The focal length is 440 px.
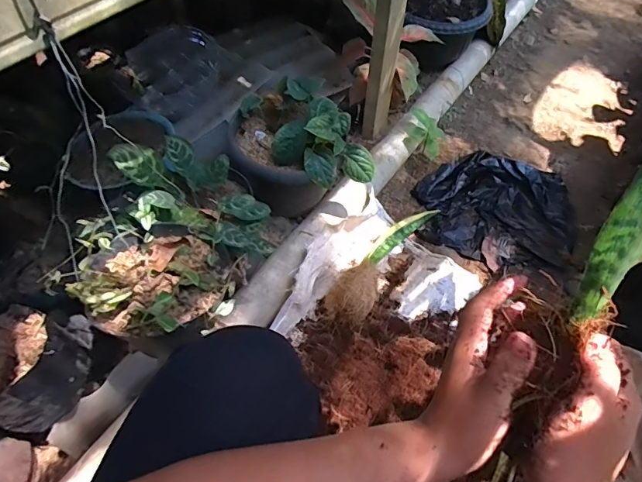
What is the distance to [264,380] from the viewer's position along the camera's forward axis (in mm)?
465

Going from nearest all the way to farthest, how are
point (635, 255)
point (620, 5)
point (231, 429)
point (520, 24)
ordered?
1. point (635, 255)
2. point (231, 429)
3. point (520, 24)
4. point (620, 5)

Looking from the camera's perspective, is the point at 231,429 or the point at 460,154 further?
the point at 460,154

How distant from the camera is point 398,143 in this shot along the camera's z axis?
1105 mm

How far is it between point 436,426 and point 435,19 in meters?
1.21

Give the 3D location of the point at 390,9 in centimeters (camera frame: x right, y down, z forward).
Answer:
(13.8, -45.9, 82.8)

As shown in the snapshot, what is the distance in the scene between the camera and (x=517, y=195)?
44.46 inches

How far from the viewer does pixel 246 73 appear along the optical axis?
1215 millimetres

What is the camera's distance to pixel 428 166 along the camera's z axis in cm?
118.1

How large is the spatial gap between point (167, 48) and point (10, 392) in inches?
37.72

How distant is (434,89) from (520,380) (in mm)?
1099

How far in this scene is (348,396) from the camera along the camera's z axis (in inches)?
31.53

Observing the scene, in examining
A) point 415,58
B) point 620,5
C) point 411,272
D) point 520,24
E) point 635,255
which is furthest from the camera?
point 620,5

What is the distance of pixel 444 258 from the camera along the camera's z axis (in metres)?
0.98

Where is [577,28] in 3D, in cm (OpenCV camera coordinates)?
(110.5, -91.6, 171.8)

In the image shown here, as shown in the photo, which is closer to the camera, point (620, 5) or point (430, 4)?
point (430, 4)

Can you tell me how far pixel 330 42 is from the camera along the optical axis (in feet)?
4.50

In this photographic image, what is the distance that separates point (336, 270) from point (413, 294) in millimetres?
174

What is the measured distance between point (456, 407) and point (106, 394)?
0.62 metres

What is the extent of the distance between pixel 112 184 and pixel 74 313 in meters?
0.26

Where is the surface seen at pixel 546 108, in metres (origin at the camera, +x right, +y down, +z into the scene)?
(0.759, -0.444, 1.378)

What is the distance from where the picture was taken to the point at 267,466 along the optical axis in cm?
34.6

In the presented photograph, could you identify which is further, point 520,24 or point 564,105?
point 520,24
